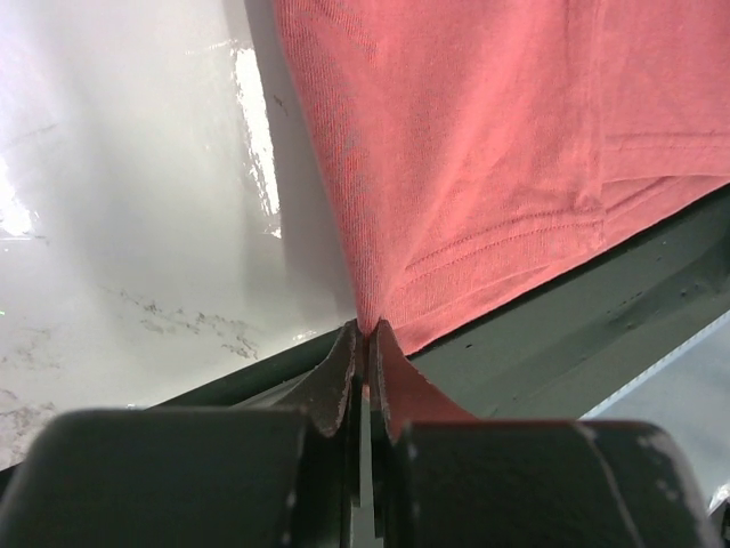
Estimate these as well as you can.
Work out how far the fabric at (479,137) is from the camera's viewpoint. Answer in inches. 6.3 in or so.
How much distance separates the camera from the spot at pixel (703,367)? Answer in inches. 15.5 in or so.
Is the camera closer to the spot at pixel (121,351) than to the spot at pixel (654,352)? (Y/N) Y.
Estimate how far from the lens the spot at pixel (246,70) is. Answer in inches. Somewhere near 4.5 in.
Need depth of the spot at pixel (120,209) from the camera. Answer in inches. Close to 4.4 in.
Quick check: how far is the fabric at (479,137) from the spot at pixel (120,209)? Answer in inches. 4.6 in
